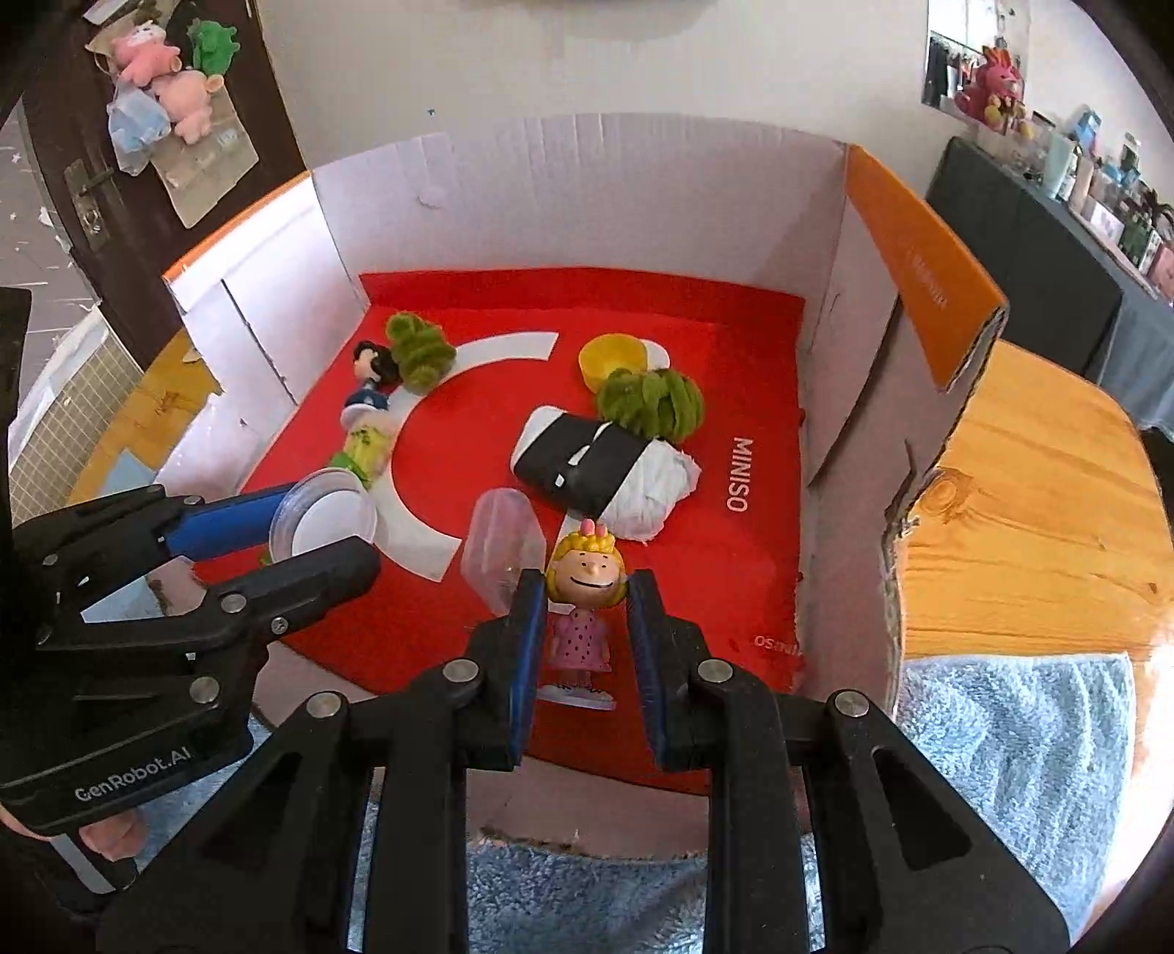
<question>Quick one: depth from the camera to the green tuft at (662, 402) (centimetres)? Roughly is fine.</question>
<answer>Around 16 cm.</answer>
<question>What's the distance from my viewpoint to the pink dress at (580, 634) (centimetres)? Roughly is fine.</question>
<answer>Around 11 cm.</answer>
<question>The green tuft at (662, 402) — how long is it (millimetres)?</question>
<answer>Around 38 mm.</answer>
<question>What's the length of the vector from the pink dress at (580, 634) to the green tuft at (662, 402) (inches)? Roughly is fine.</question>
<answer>Around 3 in.</answer>
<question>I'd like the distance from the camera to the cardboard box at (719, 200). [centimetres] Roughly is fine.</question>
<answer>Around 16 cm.</answer>
